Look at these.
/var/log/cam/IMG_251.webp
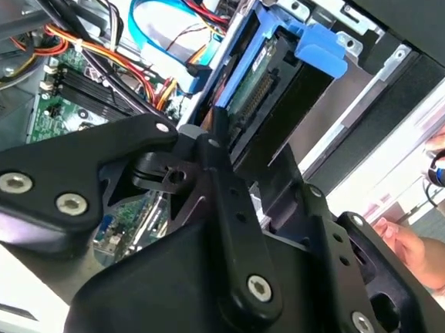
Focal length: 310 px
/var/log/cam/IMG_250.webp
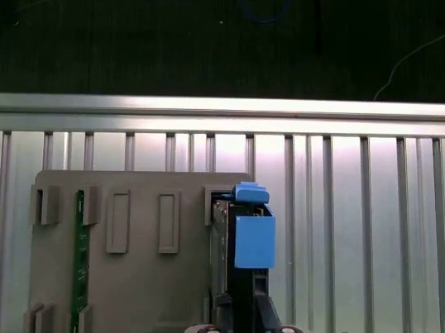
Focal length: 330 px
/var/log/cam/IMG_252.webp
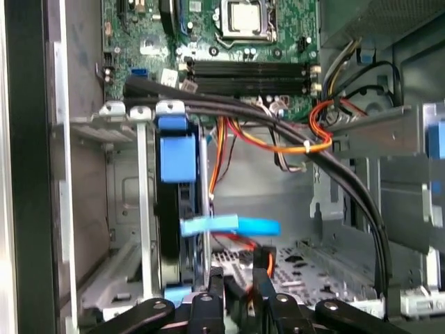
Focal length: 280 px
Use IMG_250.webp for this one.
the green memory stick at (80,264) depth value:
28.2 centimetres
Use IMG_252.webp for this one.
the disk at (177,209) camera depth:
17.3 centimetres
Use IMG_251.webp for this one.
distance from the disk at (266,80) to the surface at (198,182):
5.8 centimetres
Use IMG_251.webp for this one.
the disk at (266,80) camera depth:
12.9 centimetres
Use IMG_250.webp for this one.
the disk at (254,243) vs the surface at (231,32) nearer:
The disk at (254,243)
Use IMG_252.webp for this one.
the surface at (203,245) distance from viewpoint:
18.2 centimetres
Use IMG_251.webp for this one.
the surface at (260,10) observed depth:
15.7 centimetres
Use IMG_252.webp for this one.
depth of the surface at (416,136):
19.3 centimetres
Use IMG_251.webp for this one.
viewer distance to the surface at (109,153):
8.6 centimetres
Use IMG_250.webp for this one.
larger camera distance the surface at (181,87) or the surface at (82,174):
The surface at (181,87)
